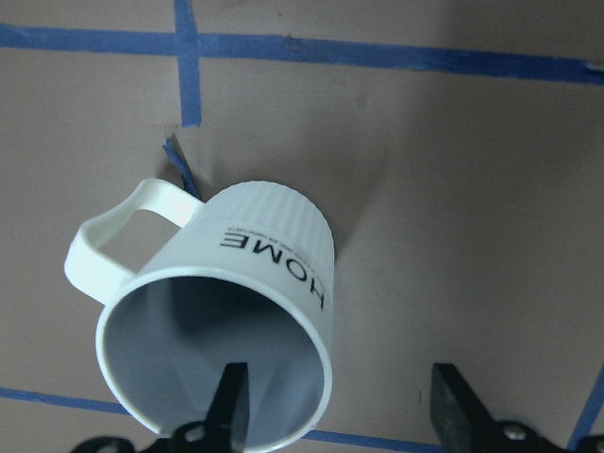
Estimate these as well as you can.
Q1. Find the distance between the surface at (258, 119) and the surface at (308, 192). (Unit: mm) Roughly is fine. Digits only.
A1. 45

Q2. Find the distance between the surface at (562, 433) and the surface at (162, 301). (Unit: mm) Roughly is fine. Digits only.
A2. 267

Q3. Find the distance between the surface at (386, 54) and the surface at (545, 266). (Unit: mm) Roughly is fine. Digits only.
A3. 141

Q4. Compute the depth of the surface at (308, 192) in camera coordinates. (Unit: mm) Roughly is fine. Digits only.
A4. 232

